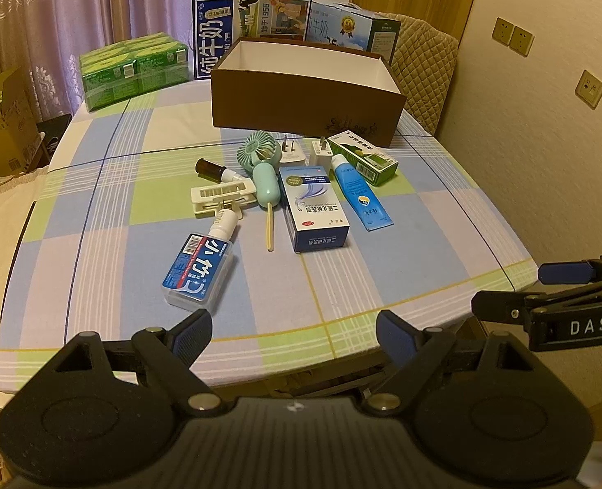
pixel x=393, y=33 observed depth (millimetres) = 634
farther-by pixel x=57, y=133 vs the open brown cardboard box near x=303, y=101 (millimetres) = 665
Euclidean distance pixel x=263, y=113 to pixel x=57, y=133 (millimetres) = 1410
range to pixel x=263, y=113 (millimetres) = 509
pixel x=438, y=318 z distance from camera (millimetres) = 338
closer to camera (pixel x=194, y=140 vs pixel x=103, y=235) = pixel x=103, y=235
